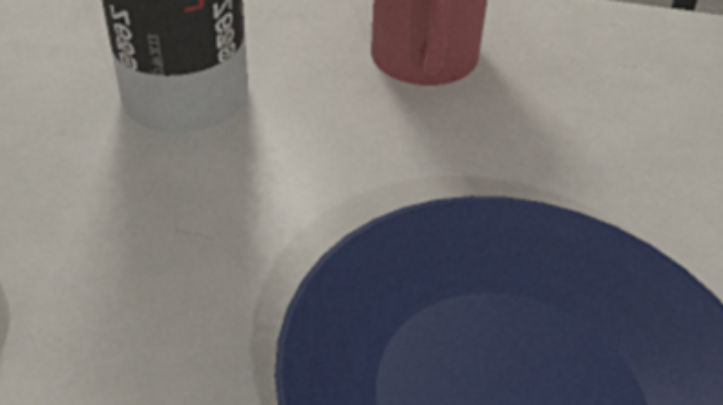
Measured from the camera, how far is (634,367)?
1.215 feet

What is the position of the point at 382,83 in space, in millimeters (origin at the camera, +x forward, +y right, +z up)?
(504, 12, 71)

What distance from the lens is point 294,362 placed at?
1.123 feet

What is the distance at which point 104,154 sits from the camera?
453 mm

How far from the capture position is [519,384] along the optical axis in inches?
14.27

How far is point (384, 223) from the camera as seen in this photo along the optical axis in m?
0.393

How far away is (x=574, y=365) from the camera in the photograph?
37.0cm

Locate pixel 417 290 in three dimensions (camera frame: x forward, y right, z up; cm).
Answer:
(38.9, 2.4, -3.9)

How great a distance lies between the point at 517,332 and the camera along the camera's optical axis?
0.380 m

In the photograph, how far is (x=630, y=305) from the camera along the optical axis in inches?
15.09

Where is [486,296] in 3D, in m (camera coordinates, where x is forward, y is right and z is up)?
(0.393, 0.054, -0.041)

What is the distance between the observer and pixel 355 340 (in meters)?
0.366
